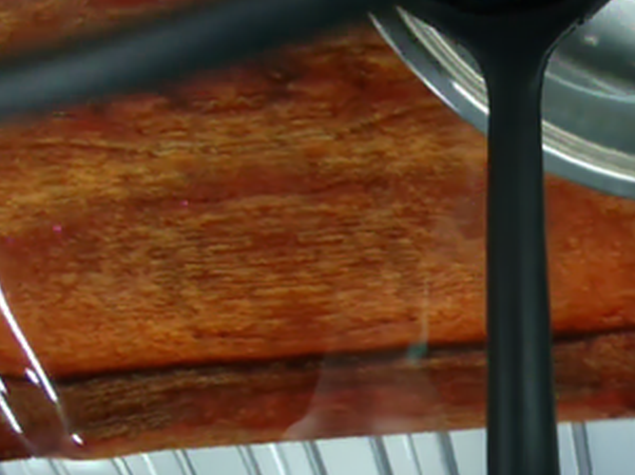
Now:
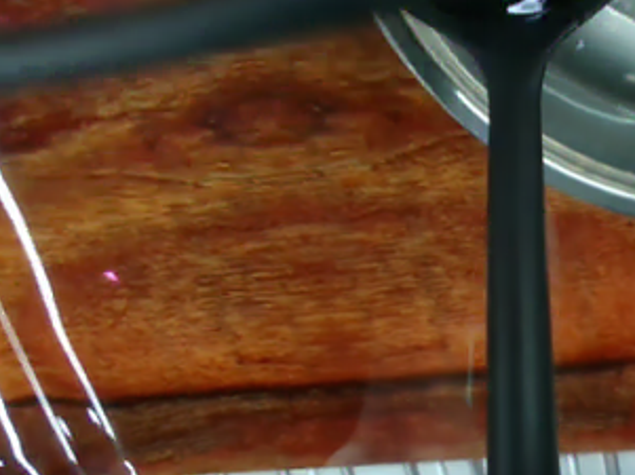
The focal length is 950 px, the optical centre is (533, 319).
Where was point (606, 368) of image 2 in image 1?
[576, 339]
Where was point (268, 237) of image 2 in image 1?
[227, 208]
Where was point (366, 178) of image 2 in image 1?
[330, 148]
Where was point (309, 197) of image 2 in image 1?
[269, 167]
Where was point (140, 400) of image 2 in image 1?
[91, 375]
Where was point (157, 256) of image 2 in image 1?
[107, 228]
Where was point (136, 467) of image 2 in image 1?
[88, 444]
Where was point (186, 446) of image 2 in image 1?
[141, 422]
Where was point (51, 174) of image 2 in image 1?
out of view
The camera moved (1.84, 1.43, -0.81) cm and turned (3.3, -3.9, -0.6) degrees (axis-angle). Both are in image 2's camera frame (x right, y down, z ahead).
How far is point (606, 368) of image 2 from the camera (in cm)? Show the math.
Match in image 1: (576, 339)
Lens distortion: small
Without the rotation = (576, 339) rotated by (-3.3, 3.9, 0.6) degrees = (641, 395)
Shift in x = 641 − 606 = 35 px
Pixels from centre = 641 − 533 = 108 px
Depth = (focal length × move right − pixels from centre × move ahead) / shift = (950 × 1.84 − 108 × (-0.81)) / 35 = (1748 − (-87.48)) / 35 = 1835.48 / 35 = 52.4 cm
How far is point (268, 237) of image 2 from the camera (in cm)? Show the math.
Match in image 1: (227, 208)
Lens distortion: small
Without the rotation = (227, 208) rotated by (-3.3, 3.9, 0.6) degrees = (299, 262)
Shift in x = 299 − 268 = 31 px
Pixels from centre = 299 − 533 = -234 px
Depth = (focal length × move right − pixels from centre × move ahead) / shift = (950 × 1.84 − (-234) × (-0.81)) / 31 = (1748 − 189.54) / 31 = 1558.46 / 31 = 50.3 cm
